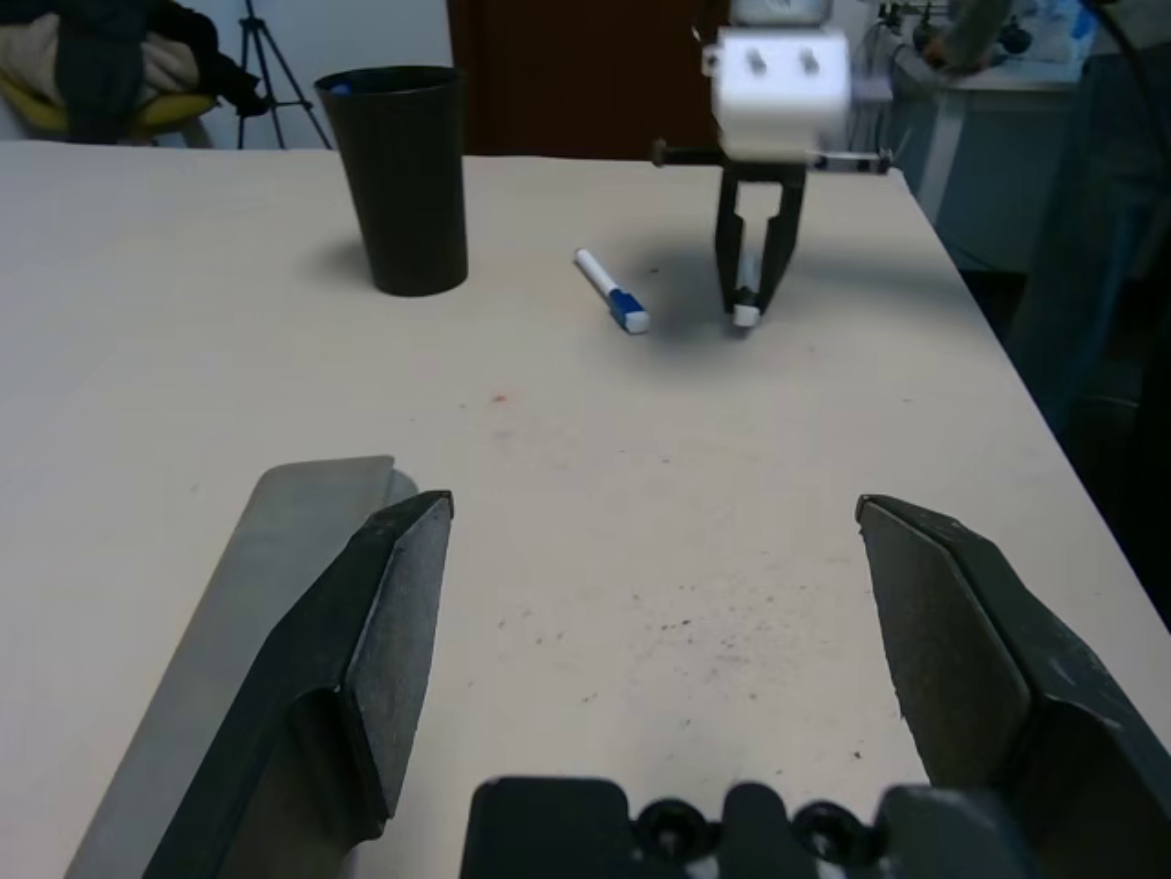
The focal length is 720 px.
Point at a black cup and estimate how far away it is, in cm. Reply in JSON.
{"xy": [396, 118], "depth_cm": 36.6}
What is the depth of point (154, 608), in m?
0.24
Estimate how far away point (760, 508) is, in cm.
27.3
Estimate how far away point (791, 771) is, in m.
0.19
